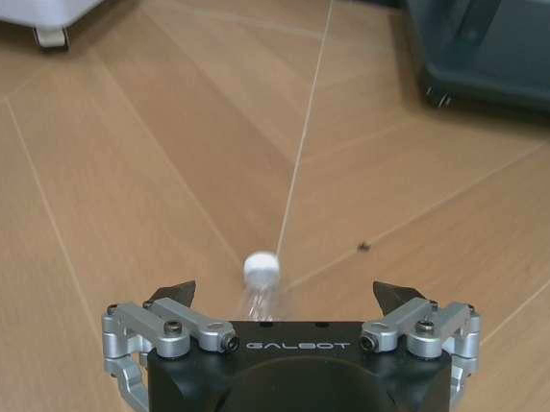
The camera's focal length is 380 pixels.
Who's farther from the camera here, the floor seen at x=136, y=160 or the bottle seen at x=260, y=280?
Looks like the floor.

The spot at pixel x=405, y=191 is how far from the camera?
Close to 47.5 centimeters.

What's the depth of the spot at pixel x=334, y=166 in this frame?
It's about 48.9 centimeters away.

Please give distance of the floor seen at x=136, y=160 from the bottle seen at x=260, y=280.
Estimated: 22.4 centimeters.

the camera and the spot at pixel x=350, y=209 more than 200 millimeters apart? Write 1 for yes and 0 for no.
1

